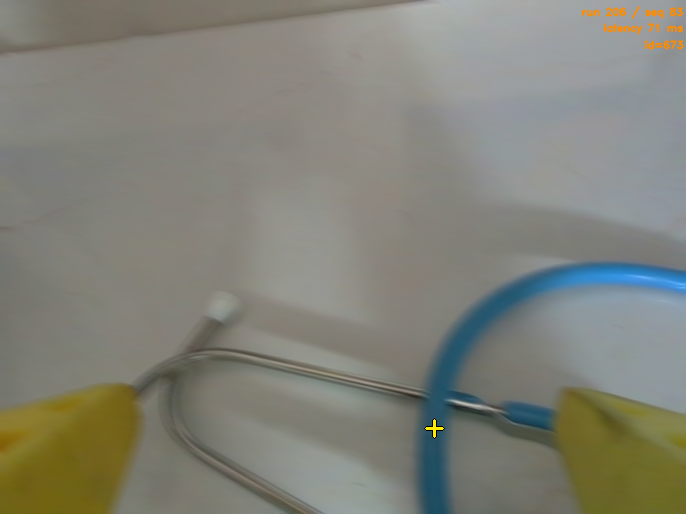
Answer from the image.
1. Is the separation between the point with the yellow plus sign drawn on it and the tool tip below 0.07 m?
yes
